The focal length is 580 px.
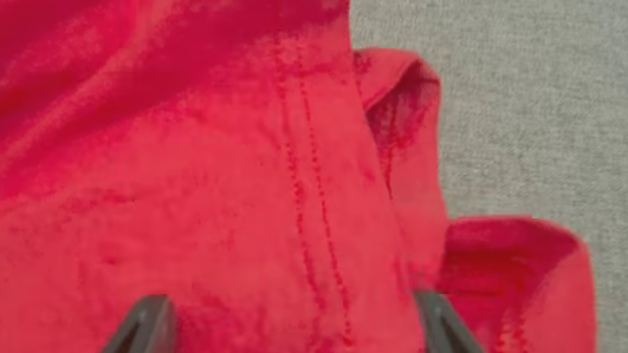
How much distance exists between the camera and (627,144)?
0.16 metres

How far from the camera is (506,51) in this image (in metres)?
0.19

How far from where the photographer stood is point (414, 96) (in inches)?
6.05

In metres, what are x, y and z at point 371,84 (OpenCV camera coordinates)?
(0.014, -0.021, 0.146)

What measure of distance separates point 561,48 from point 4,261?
6.50 inches

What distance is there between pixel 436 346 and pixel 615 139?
103 mm

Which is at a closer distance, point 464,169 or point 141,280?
point 141,280

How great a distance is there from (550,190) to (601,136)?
26mm

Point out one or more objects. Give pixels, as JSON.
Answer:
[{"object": "red hem", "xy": [315, 135]}]

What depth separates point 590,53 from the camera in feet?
0.61

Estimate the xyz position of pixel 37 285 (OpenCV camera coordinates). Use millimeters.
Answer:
(-59, 23, 119)

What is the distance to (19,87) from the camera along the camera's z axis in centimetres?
14.2

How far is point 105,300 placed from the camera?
0.12m

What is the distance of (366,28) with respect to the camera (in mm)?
191

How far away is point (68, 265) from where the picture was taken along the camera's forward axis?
0.12 m

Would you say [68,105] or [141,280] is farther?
[68,105]
